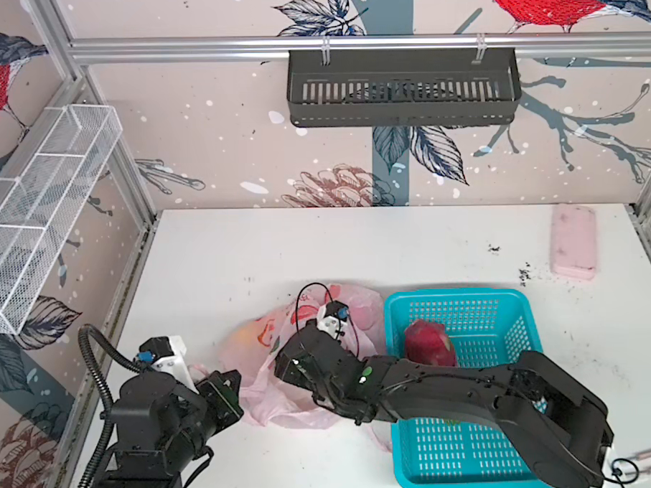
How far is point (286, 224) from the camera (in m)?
1.305
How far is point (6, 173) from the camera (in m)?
0.802
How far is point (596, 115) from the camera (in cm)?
111.1
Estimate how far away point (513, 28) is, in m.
0.975
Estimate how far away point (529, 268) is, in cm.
114.1
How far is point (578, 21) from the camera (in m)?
0.963
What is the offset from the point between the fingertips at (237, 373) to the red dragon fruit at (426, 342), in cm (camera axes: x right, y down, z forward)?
29.3, -1.8, 15.9
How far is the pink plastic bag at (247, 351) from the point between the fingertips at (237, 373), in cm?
17.4
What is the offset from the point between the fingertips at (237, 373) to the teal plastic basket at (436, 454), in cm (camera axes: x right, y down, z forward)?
30.4, 16.1, 11.2
